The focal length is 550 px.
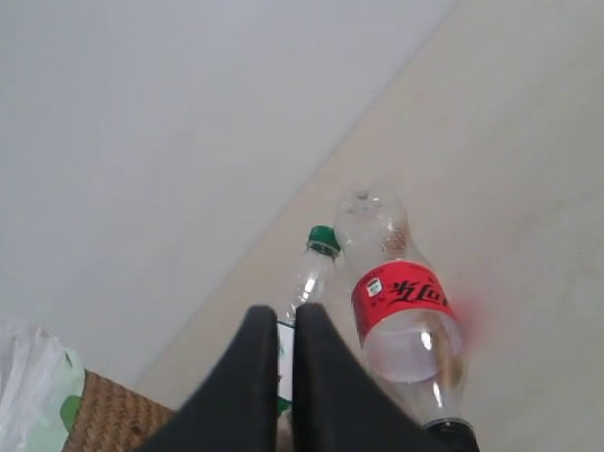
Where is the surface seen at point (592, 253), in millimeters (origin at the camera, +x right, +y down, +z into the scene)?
(162, 15, 319)

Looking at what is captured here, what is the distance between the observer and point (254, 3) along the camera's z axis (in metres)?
0.58

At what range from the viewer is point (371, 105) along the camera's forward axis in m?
0.67

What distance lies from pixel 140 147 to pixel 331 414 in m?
0.63

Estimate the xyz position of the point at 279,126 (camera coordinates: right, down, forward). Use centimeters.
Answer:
(-2.8, -12.1, 67.3)

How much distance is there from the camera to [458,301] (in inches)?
15.21

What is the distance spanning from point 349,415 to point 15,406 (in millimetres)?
403

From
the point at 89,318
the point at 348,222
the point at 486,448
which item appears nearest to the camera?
the point at 486,448

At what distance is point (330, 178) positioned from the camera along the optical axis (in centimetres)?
66.6

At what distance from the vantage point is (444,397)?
12.52 inches

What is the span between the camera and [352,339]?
0.47 m

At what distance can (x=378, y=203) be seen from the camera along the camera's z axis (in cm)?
52.6

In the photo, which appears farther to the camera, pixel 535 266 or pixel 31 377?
pixel 31 377

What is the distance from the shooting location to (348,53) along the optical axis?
0.63m

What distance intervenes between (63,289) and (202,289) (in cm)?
18.9

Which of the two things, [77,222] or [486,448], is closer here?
[486,448]

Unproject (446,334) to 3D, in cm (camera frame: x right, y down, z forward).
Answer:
(8.7, 6.5, 34.4)

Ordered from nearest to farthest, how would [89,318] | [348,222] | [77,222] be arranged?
[348,222] → [77,222] → [89,318]

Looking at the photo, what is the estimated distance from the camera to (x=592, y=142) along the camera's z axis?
358mm

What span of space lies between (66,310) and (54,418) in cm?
39.8

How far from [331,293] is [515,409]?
0.23 m

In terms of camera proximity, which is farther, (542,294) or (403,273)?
(403,273)

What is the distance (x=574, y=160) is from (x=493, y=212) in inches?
2.45
